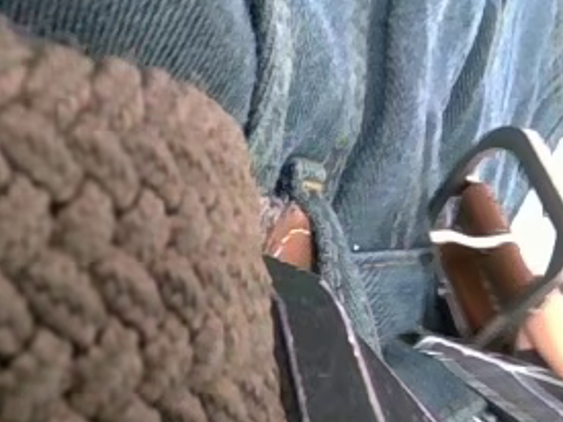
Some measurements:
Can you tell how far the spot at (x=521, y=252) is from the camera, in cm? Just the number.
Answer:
21.4
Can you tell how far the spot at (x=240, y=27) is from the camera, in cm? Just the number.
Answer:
9.2
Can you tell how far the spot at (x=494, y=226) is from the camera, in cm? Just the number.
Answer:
21.4
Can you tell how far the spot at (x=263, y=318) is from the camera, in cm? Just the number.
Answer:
7.0
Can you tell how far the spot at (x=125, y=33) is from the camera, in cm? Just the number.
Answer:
7.9
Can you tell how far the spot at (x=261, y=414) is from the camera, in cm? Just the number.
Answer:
6.4
